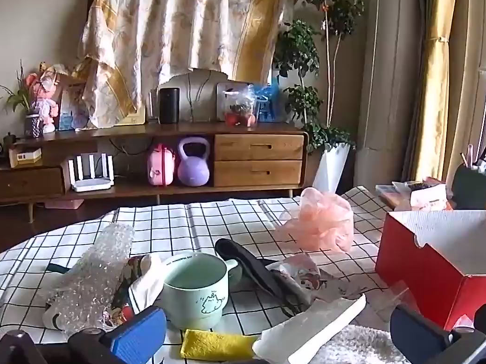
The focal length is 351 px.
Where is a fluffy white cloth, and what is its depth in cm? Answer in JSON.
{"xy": [366, 358], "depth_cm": 32.9}
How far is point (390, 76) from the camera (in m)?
1.816
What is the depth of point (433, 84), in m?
1.681
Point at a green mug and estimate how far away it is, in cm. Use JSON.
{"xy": [198, 293], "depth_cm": 37.6}
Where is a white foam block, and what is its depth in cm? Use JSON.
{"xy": [310, 334], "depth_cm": 34.6}
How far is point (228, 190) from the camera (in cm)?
190.7
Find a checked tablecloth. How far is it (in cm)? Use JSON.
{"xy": [198, 222], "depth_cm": 70.5}
